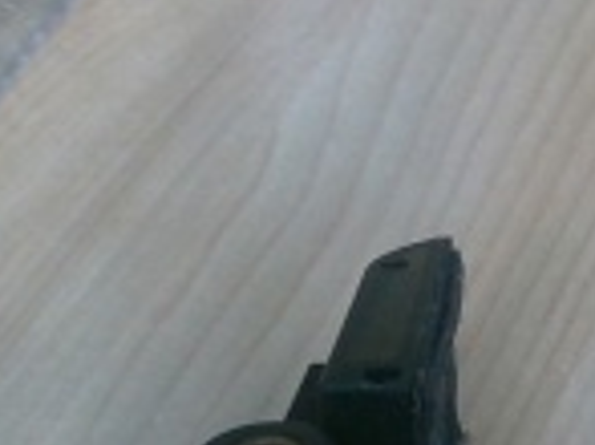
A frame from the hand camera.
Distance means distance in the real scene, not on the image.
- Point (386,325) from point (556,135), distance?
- 10.7 centimetres
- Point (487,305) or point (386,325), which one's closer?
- point (386,325)
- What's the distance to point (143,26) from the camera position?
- 20.3 centimetres
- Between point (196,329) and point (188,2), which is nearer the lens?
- point (196,329)
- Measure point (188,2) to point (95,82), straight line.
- 2.7 centimetres
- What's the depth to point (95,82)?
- 19.9 centimetres
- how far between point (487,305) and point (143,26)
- 9.6 centimetres
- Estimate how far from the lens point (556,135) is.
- 17.9 centimetres
